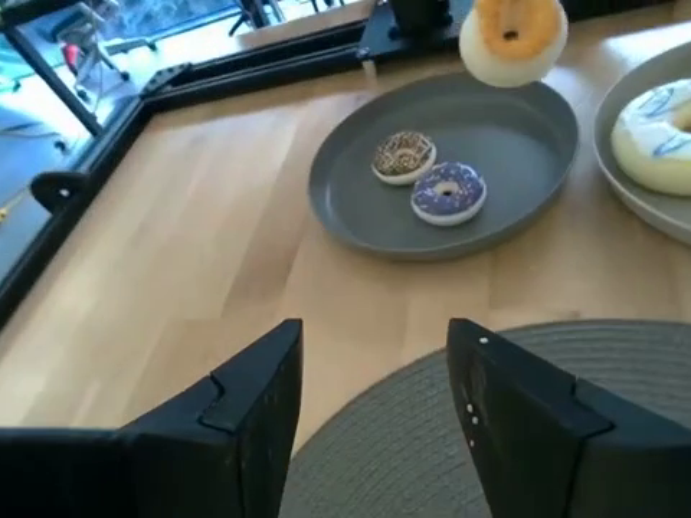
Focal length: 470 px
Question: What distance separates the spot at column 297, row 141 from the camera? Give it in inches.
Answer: 18.2 in

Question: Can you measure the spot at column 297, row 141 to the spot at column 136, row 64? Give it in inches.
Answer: 147.8 in

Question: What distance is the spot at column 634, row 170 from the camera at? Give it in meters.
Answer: 0.282 m

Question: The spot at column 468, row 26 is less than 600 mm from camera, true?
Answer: yep

